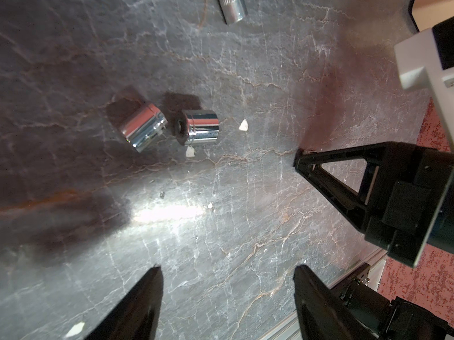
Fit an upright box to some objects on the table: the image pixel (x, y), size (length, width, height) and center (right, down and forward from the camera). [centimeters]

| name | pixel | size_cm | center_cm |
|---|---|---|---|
| silver metal socket | [192, 127] | [2.1, 1.7, 1.9] | [-1.9, -2.5, 11.7] |

